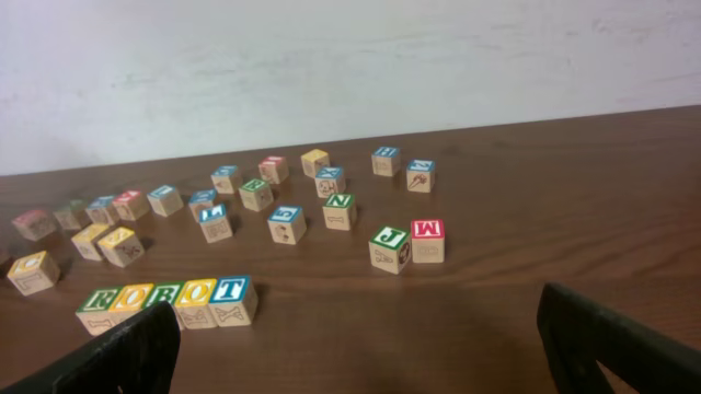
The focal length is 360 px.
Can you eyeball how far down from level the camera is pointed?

32 deg.

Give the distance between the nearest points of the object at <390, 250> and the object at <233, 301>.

11.0 cm.

